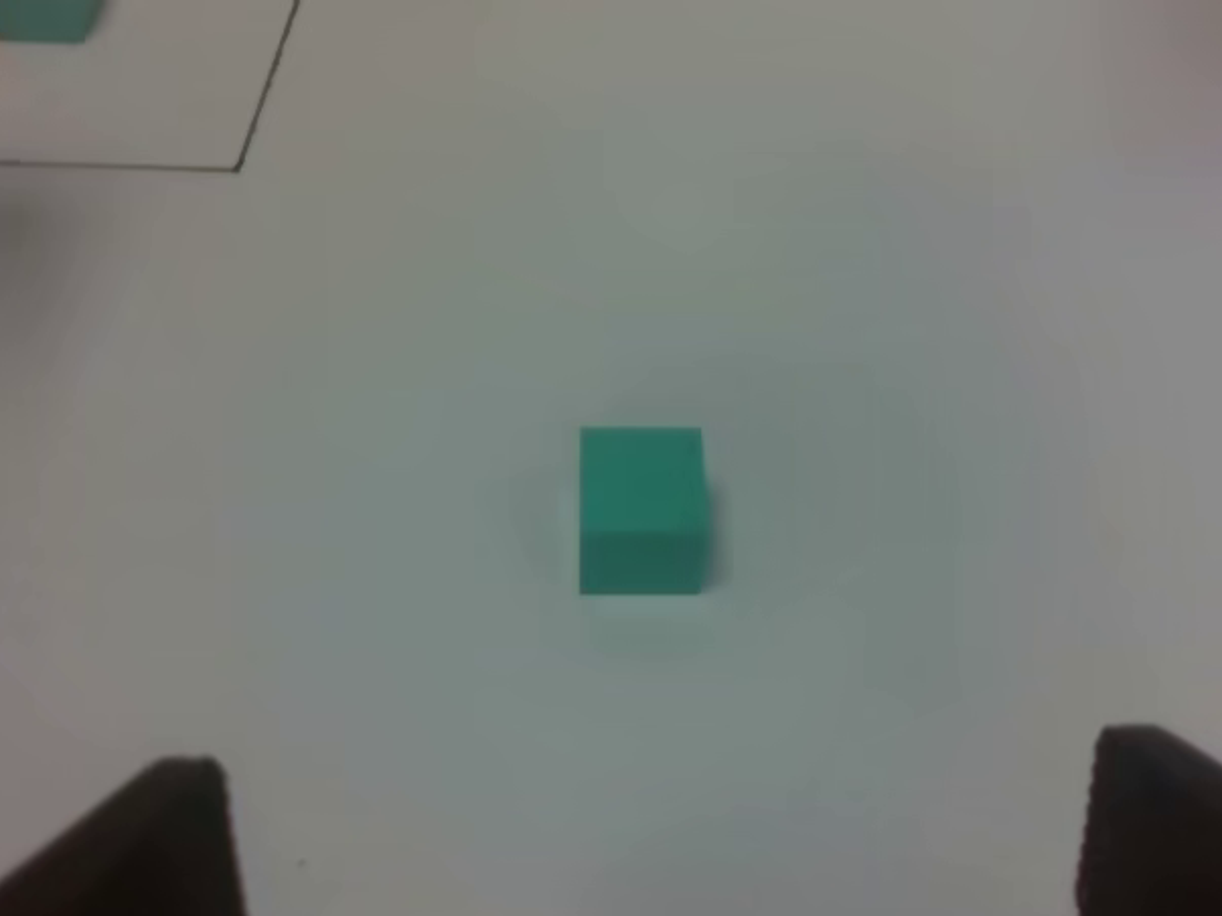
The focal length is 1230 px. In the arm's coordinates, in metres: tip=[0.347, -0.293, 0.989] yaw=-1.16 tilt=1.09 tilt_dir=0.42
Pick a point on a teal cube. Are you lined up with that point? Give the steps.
Teal cube: at (647, 497)
Going straight down, the gripper lands: below the image
Offset right in the image ≈ 0.015 m
Offset up in the image ≈ 0.191 m
Image right, in the arm's axes = (cos(yaw), sin(yaw)) = (cos(-1.16), sin(-1.16)) = (0.399, -0.917)
Image up, in the arm's axes = (-sin(yaw), cos(yaw)) = (0.917, 0.399)
Move = offset right × image right + offset up × image up = 0.015 × (0.399, -0.917) + 0.191 × (0.917, 0.399) = (0.181, 0.062) m
New position = tip + move = (0.347, -0.293) + (0.181, 0.062) = (0.528, -0.231) m
Distance to move = √(0.181² + 0.062²) = 0.191 m
Lined up (within 0.02 m)? 0.191 ≥ 0.02, so no
